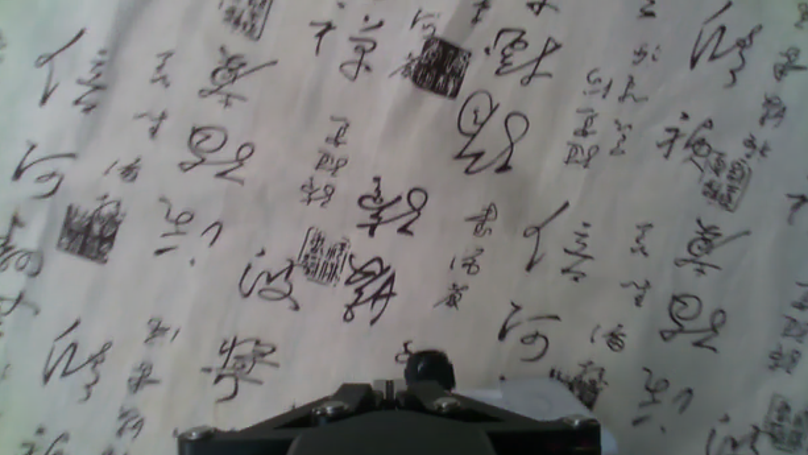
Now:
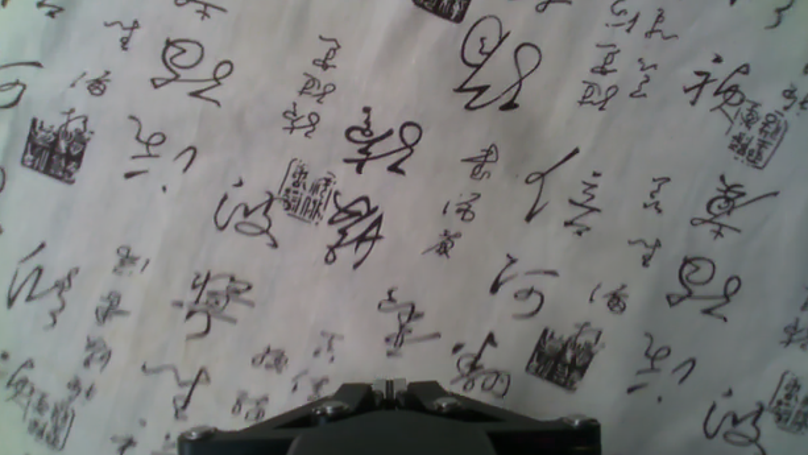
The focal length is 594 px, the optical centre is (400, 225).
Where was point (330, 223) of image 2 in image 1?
[346, 284]
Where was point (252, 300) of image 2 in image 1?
[277, 361]
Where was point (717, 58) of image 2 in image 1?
[684, 116]
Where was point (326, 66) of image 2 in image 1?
[337, 143]
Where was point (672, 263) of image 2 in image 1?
[662, 301]
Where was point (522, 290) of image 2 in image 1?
[528, 335]
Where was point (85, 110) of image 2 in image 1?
[117, 195]
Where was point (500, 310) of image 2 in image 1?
[508, 355]
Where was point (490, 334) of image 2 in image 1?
[502, 378]
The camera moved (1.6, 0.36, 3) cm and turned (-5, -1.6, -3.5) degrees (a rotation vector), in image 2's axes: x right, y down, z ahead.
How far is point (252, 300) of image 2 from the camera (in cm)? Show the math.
Match in image 1: (277, 361)
Lens distortion: small
With the camera's turn undone = (277, 361) rotated by (5, 1.6, 3.5) degrees = (290, 300)
Parallax in x = 290 - 252 = 38 px
Pixels from centre = 290 - 400 = -110 px
Depth = (focal length * move right - pixels from centre * move ahead) / parallax = (594 * 1.6 - (-110) * 3) / 38 = (950.4 - (-330)) / 38 = 1280.4 / 38 = 33.7 cm
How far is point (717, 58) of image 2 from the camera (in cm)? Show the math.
Match in image 1: (684, 116)
Lens distortion: small
With the camera's turn undone = (684, 116) rotated by (5, 1.6, 3.5) degrees = (718, 78)
Parallax in y = 78 - 58 = 20 px
Pixels from centre = 78 - 225 = -147 px
Depth = (focal length * move down - pixels from centre * move ahead) / parallax = (594 * 0.36 - (-147) * 3) / 20 = (213.84 - (-441)) / 20 = 654.84 / 20 = 32.7 cm
